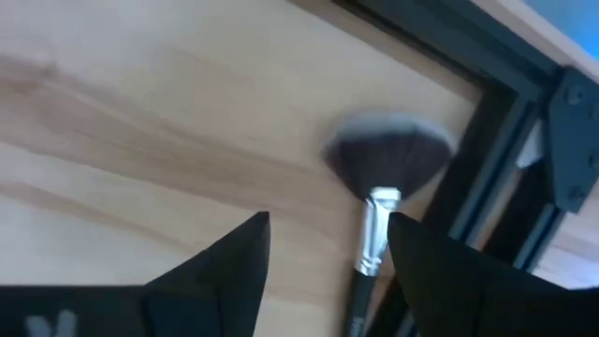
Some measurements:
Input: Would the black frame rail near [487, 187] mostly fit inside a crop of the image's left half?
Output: no
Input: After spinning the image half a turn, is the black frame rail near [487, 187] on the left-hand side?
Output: yes
